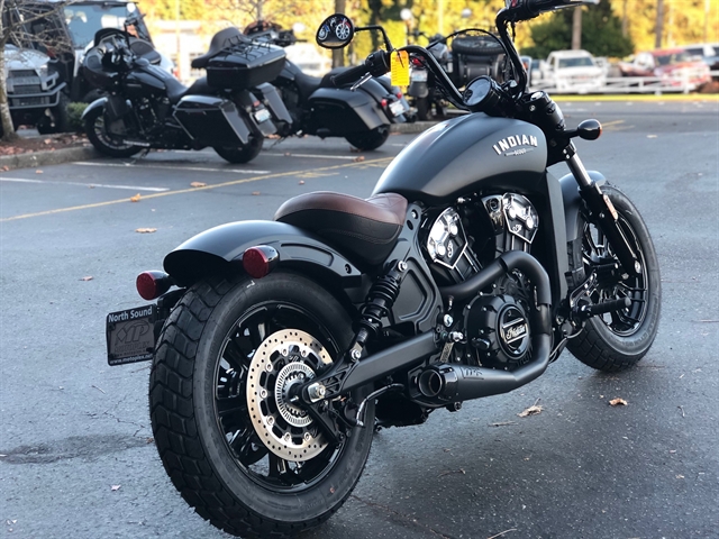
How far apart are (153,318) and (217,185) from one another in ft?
26.1

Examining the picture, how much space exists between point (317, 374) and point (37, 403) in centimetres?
180

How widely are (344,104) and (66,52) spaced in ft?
19.8

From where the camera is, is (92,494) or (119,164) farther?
(119,164)

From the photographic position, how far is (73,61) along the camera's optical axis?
1731 cm

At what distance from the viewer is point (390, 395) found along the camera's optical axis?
10.9 feet

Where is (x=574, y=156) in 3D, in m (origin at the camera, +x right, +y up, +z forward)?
(0.90, 0.47, 4.15)

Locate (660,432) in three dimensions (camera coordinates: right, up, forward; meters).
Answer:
(1.17, -0.64, 3.86)

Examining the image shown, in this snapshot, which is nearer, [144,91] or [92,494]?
[92,494]

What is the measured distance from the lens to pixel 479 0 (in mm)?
48094

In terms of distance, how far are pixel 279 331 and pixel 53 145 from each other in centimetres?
1277

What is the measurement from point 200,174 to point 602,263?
27.3 feet

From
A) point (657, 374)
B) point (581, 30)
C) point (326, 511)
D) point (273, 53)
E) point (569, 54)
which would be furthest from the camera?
point (581, 30)

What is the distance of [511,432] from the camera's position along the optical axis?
390cm

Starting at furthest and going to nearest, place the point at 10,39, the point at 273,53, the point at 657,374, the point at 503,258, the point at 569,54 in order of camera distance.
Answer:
the point at 569,54, the point at 10,39, the point at 273,53, the point at 657,374, the point at 503,258

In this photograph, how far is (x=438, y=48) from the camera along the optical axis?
52.4 ft

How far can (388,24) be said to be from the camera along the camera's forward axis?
39156mm

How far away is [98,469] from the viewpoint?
142 inches

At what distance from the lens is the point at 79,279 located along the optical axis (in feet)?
21.6

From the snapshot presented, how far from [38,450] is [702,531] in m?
2.40

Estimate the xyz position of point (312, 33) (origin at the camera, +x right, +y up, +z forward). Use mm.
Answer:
(-1800, 9131, 38281)

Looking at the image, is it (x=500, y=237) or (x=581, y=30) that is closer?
(x=500, y=237)

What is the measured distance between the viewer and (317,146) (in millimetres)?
15398
